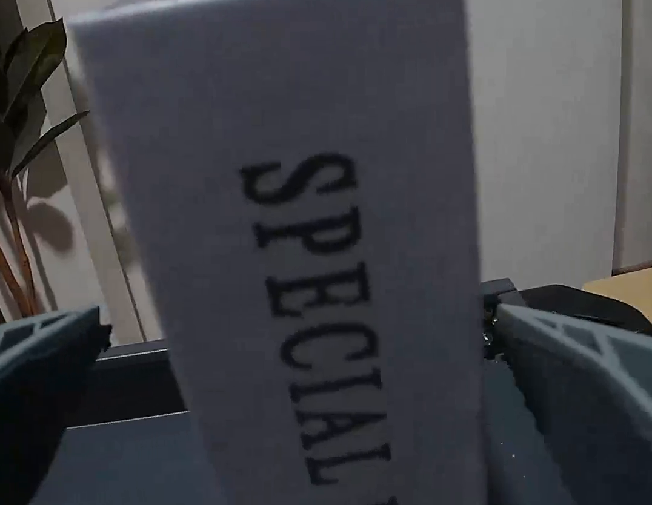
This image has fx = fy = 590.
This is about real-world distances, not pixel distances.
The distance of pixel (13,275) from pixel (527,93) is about 1.2 m.
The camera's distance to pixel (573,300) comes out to 0.3 m.
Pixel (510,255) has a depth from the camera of 1.5 m.
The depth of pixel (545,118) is 1.4 m.
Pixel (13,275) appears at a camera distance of 1.3 m.
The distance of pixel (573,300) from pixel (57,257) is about 1.3 m.
